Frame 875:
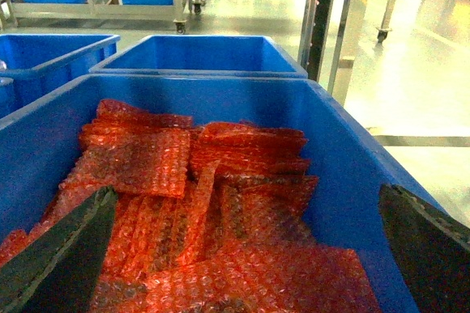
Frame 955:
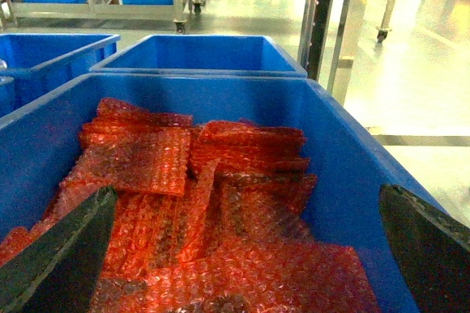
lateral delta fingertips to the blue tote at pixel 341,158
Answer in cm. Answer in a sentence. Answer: Seen from the wrist camera, the blue tote at pixel 341,158 is offset from the fingertips by 10.9 centimeters to the right.
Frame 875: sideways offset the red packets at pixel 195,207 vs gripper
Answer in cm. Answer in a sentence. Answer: Measured sideways from the fingers, the position of the red packets at pixel 195,207 is 3.1 centimeters to the left.
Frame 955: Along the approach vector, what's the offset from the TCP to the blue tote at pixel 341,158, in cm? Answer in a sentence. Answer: The remaining forward travel before the fingers are even with the blue tote at pixel 341,158 is 17.9 centimeters.
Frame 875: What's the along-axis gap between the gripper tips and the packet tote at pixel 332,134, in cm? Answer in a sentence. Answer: The gripper's remaining advance to be level with the packet tote at pixel 332,134 is 21.6 centimeters.
